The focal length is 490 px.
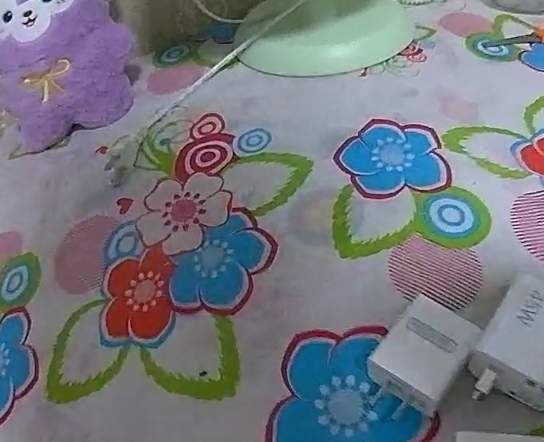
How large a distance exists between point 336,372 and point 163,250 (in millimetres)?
146

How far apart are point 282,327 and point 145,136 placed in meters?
0.230

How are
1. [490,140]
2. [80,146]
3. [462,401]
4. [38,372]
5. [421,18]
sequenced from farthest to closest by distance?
[421,18] > [80,146] > [490,140] > [38,372] > [462,401]

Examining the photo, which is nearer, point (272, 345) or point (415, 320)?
point (415, 320)

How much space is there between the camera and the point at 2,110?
48.6 centimetres

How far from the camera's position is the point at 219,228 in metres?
0.326

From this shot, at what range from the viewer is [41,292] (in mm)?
329

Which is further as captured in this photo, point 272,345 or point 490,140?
point 490,140

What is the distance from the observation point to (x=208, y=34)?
1.694 feet

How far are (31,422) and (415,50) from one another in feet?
1.407

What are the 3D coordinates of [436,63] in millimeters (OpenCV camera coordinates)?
(139, -148, 410)

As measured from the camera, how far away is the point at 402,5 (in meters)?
0.462

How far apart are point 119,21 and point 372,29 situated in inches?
10.35

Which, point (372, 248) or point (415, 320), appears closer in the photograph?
point (415, 320)

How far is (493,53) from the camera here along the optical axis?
1.362ft

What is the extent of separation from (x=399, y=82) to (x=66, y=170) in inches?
11.58

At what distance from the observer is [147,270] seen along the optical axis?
0.318 m

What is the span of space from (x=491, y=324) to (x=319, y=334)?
93 mm

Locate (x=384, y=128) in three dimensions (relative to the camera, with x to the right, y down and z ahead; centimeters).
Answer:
(8.2, -7.2, 36.1)

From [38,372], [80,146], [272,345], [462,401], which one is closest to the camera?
[462,401]

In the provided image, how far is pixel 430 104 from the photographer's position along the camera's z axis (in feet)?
1.221

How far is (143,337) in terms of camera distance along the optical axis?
0.284 m

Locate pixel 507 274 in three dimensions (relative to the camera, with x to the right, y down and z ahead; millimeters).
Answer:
(136, 27, 260)
